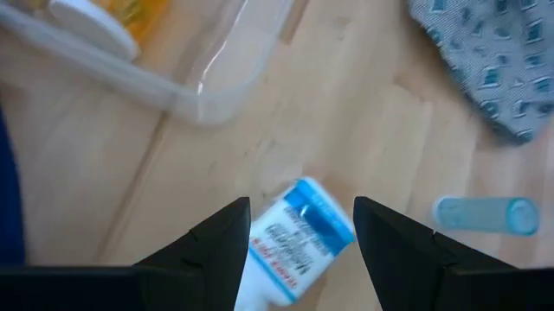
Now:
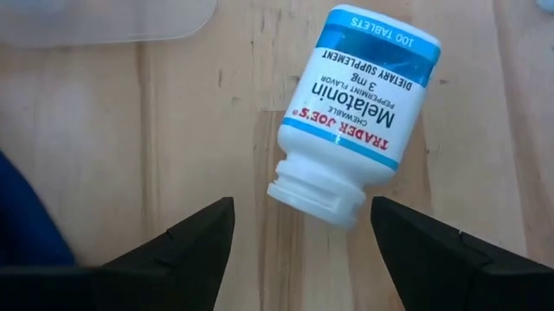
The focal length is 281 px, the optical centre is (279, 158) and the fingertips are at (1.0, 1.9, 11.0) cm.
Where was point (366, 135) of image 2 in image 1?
[286, 274]
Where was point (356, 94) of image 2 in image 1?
[292, 245]
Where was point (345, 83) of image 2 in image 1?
[289, 234]
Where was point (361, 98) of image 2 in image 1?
[294, 248]
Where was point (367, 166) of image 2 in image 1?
[276, 294]
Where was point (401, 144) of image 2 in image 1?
[303, 289]
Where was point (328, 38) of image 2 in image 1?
[293, 198]
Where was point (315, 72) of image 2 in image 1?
[274, 218]
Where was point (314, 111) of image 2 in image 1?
[262, 243]
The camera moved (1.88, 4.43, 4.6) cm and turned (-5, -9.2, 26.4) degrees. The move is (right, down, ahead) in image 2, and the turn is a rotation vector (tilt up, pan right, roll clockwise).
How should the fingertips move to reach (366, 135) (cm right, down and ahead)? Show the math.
Match in image 1: (286, 274)
Lens distortion: small
With the camera's turn undone = (286, 274) rotated by (5, 9.2, -26.4) degrees = (375, 225)
Parallax in y = 225 - 135 = 90 px
Pixels from centre = 225 - 158 = 67 px
Depth = (focal length * move down - pixels from centre * move ahead) / parallax = (281 * 4.43 - 67 * 4.6) / 90 = (1244.83 - 308.2) / 90 = 936.63 / 90 = 10.4 cm
Right of the camera = (x - centre x) * depth / focal length = (366 - 279) * 10.4 / 281 = 3.2 cm
Down from the camera = (y - centre y) * depth / focal length = (135 - 158) * 10.4 / 281 = -0.9 cm
Offset = (right, down, depth) - fingertips = (3.2, -0.9, 10.4) - (1.0, 1.9, 11.0) = (2.2, -2.8, -0.6) cm
Is that point where the fingertips would close? no
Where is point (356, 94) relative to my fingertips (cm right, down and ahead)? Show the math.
Match in image 1: (292, 245)
Lens distortion: small
With the camera's turn undone = (292, 245) rotated by (5, 9.2, -26.4) degrees = (368, 197)
Parallax in y = 197 - 94 = 103 px
Pixels from centre = 197 - 158 = 39 px
Depth = (focal length * move down - pixels from centre * move ahead) / parallax = (281 * 4.43 - 39 * 4.6) / 103 = (1244.83 - 179.4) / 103 = 1065.43 / 103 = 10.3 cm
Right of the camera = (x - centre x) * depth / focal length = (356 - 279) * 10.3 / 281 = 2.8 cm
Down from the camera = (y - centre y) * depth / focal length = (94 - 158) * 10.3 / 281 = -2.3 cm
Offset = (right, down, depth) - fingertips = (2.8, -2.3, 10.3) - (1.0, 1.9, 11.0) = (1.8, -4.2, -0.7) cm
Is that point where the fingertips would close? no
